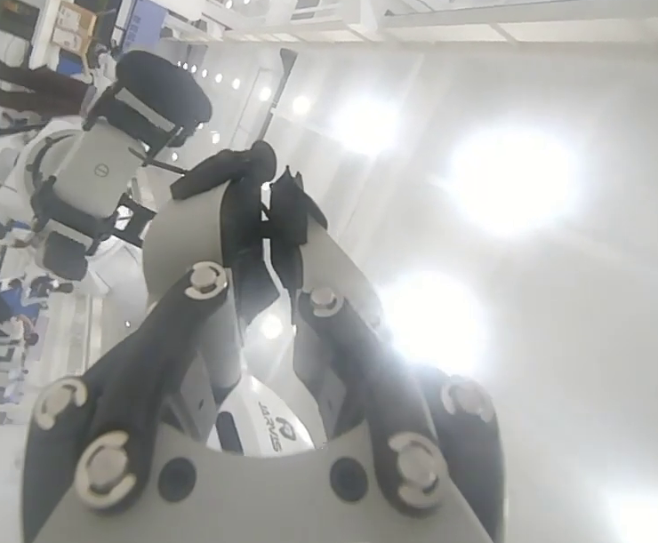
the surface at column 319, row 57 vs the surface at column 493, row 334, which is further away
the surface at column 319, row 57
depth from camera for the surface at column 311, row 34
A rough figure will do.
approx. 663 cm
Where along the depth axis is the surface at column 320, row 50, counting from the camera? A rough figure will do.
approx. 678 cm
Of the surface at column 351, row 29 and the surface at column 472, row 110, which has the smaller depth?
the surface at column 472, row 110
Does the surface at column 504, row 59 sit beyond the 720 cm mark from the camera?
no
